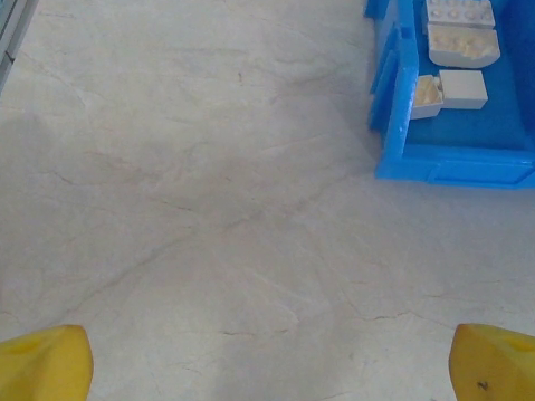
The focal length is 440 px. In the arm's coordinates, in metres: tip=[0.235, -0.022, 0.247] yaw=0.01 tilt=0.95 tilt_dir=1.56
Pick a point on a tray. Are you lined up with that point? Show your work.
Tray: at (475, 169)
Where the gripper would land, going straight down: (260, 398)
Error right in the image ≈ 0.155 m
Error up in the image ≈ 0.146 m
Image right, in the arm's axes = (cos(yaw), sin(yaw)) = (cos(0.01), sin(0.01)) = (1.000, 0.010)
Image up, in the arm's axes = (-sin(yaw), cos(yaw)) = (-0.010, 1.000)
Move = error right · image right + error up · image up = 0.155 · (1.000, 0.010) + 0.146 · (-0.010, 1.000) = (0.154, 0.148) m
Target = tip + move = (0.235, -0.022) + (0.154, 0.148) = (0.389, 0.126) m
Length of the move = √(0.154² + 0.148²) = 0.214 m
Lined up (within 0.02 m)? 0.214 ≥ 0.02, so no
